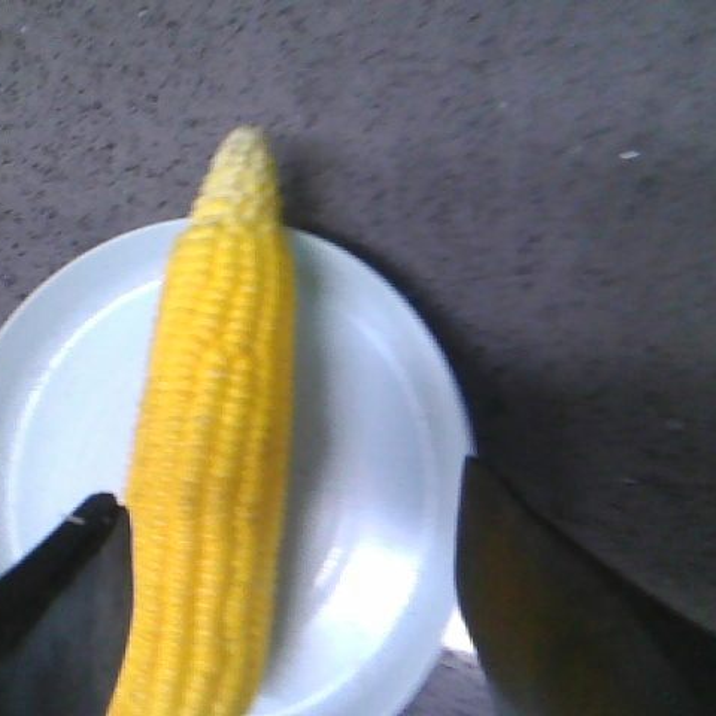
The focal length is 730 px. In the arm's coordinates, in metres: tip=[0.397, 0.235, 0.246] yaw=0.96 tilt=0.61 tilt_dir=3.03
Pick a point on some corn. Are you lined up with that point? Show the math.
Corn: at (209, 461)
Spot straight below the gripper: (420, 503)
Error right in the picture ~ -0.049 m
Error up in the picture ~ 0.014 m
Picture right, in the arm's axes = (cos(yaw), sin(yaw)) = (cos(0.96), sin(0.96)) = (0.574, 0.819)
Picture up, in the arm's axes = (-sin(yaw), cos(yaw)) = (-0.819, 0.574)
Move = error right * picture right + error up * picture up = -0.049 * (0.574, 0.819) + 0.014 * (-0.819, 0.574) = (-0.040, -0.032) m
Target = tip + move = (0.397, 0.235) + (-0.040, -0.032) = (0.357, 0.203) m
Length of the move = sqrt((-0.040)**2 + (-0.032)**2) = 0.051 m
Lined up (within 0.02 m)? 0.051 >= 0.02, so no
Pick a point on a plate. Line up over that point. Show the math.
Plate: at (41, 436)
Spot straight below the gripper: (420, 503)
Error right in the picture ~ -0.135 m
Error up in the picture ~ 0.024 m
Picture right, in the arm's axes = (cos(yaw), sin(yaw)) = (cos(0.96), sin(0.96)) = (0.574, 0.819)
Picture up, in the arm's axes = (-sin(yaw), cos(yaw)) = (-0.819, 0.574)
Move = error right * picture right + error up * picture up = -0.135 * (0.574, 0.819) + 0.024 * (-0.819, 0.574) = (-0.097, -0.097) m
Target = tip + move = (0.397, 0.235) + (-0.097, -0.097) = (0.300, 0.138) m
Length of the move = sqrt((-0.097)**2 + (-0.097)**2) = 0.137 m
Lined up before moving (within 0.02 m)? 0.137 >= 0.02, so no
